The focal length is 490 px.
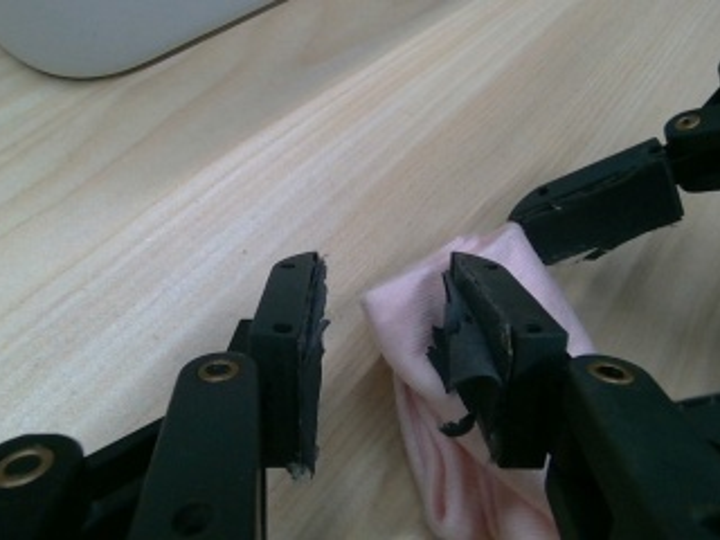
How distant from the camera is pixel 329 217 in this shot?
15.0 cm

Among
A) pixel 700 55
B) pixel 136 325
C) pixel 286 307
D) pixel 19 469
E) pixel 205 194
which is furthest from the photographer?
pixel 700 55

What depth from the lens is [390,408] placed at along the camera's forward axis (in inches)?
5.03

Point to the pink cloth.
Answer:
(451,451)

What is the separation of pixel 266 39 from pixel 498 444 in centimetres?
16.2

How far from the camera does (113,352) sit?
11.9 cm

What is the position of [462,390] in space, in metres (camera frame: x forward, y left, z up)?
(0.081, -0.017, -0.020)

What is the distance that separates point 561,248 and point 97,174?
135mm

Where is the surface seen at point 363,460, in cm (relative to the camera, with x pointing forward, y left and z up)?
(12.1, -0.1, -4.7)

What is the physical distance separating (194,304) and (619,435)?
10.4cm

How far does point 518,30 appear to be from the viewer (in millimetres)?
214

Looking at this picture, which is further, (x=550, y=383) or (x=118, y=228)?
(x=118, y=228)

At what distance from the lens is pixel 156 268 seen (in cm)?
13.1

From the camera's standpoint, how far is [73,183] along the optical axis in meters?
0.137

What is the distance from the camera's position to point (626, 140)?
0.195 meters

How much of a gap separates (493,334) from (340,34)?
15.2cm

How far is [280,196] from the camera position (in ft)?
0.491

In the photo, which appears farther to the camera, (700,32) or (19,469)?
(700,32)
